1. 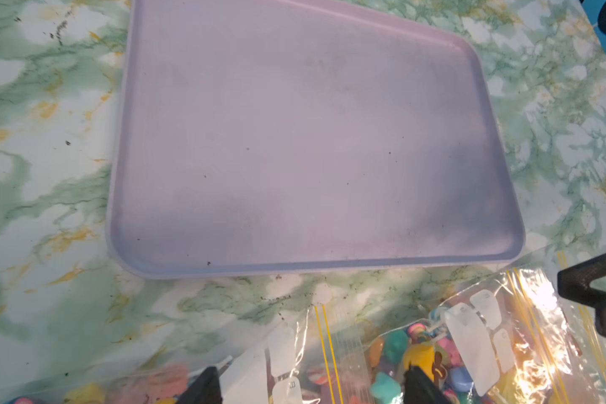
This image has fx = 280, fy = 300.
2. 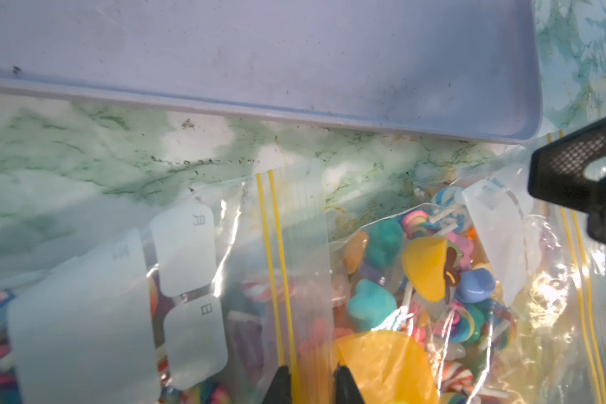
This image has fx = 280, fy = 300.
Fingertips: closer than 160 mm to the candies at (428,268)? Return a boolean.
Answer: true
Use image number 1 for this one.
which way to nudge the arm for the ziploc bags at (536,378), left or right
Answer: right
